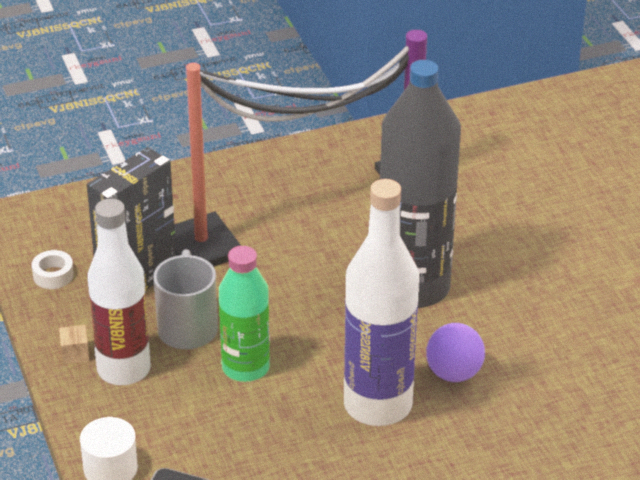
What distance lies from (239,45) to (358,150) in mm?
1344

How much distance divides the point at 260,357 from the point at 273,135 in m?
1.45

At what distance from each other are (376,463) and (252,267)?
248mm

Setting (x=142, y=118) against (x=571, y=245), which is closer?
(x=571, y=245)

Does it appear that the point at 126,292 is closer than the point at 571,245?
Yes

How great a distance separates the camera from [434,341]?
6.702 feet

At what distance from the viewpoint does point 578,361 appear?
6.878ft

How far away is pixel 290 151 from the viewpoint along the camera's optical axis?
7.849ft

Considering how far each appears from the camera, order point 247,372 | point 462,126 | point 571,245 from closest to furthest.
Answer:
point 247,372 → point 571,245 → point 462,126

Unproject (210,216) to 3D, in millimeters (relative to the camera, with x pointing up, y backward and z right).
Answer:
(29, -2267, -134)

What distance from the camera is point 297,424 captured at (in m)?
2.02

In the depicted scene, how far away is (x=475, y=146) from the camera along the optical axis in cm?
240.3

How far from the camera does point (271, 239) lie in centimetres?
225.7

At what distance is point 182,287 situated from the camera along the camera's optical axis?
213.6 cm

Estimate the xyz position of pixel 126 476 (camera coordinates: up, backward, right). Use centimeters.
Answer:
(-24.9, -194.6, -20.4)

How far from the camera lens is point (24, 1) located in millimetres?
3812

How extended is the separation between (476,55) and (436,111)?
1.44 m
